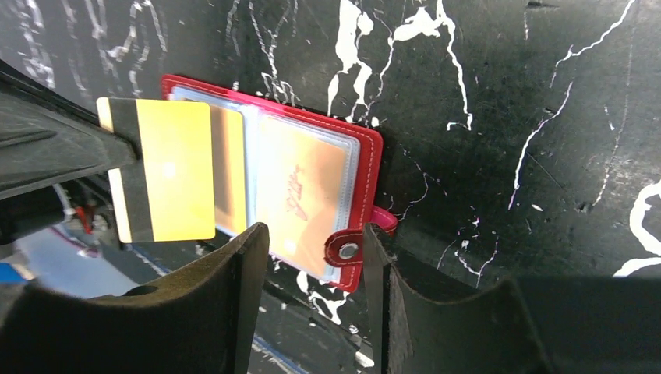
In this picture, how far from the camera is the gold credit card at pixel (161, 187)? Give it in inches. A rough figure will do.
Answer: 7
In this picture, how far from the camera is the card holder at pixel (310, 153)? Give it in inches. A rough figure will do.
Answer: 7
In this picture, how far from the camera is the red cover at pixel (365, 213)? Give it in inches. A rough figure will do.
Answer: 7
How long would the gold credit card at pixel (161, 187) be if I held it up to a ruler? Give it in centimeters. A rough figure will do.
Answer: 8
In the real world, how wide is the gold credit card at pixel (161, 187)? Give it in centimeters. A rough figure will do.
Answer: 5
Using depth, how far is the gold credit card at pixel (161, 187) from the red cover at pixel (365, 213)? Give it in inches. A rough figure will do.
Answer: 5
